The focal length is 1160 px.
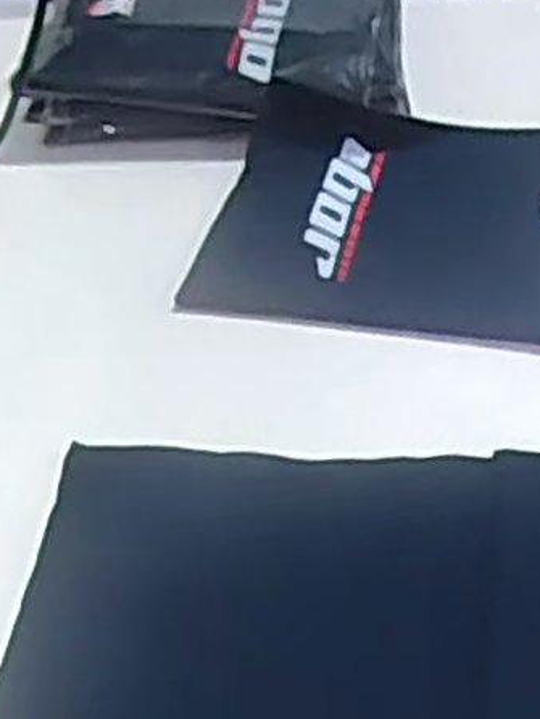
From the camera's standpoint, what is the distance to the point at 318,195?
1022 mm

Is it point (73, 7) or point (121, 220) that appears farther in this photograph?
point (73, 7)

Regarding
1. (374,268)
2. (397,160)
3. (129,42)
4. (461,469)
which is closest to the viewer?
(461,469)

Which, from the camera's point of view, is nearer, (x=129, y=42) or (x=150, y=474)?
(x=150, y=474)

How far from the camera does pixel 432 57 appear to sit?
1.418 meters

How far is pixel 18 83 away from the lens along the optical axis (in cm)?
114.7

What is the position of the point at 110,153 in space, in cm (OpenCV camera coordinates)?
(-15.4, -19.8, 113.4)

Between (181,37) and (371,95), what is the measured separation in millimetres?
213

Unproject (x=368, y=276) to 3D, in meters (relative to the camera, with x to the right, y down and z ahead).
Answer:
(0.081, -0.068, 0.961)

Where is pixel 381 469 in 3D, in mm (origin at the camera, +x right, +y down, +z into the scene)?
(76, 76, 789)

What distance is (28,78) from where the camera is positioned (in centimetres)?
113.4

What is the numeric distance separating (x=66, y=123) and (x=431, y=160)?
35.6 centimetres

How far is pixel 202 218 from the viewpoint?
1.115m

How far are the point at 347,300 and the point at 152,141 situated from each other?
0.310 m

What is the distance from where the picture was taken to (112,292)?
3.600ft

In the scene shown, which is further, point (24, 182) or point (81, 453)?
point (24, 182)

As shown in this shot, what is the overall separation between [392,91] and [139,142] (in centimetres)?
24.8

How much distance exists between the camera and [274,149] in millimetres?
1049

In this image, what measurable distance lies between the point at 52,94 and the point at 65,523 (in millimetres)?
511

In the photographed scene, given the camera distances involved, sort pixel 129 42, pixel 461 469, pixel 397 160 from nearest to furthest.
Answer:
pixel 461 469 → pixel 397 160 → pixel 129 42

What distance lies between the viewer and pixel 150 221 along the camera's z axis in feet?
3.672

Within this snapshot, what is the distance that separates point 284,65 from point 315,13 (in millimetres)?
71

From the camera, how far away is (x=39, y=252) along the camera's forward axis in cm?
109.4
